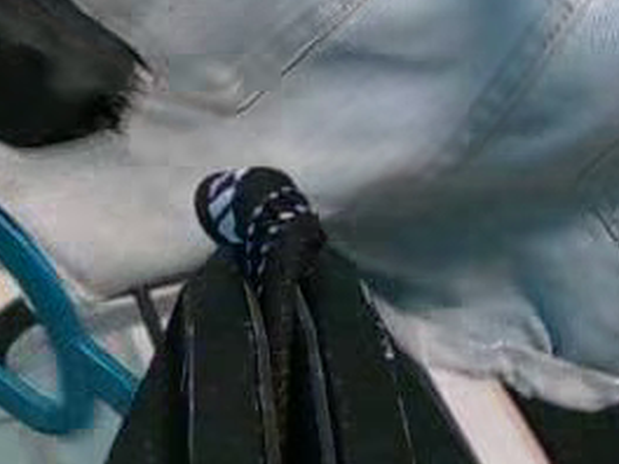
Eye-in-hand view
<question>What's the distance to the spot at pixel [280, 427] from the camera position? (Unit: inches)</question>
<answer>3.3 in</answer>
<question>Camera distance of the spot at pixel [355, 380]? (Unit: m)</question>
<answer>0.082 m</answer>
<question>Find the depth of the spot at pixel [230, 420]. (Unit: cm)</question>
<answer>7.9 cm</answer>
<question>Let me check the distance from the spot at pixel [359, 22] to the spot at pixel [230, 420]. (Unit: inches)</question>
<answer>8.4 in</answer>
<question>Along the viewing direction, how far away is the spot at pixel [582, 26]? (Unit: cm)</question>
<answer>27.0 cm</answer>
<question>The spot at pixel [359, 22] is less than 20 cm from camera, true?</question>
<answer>no</answer>
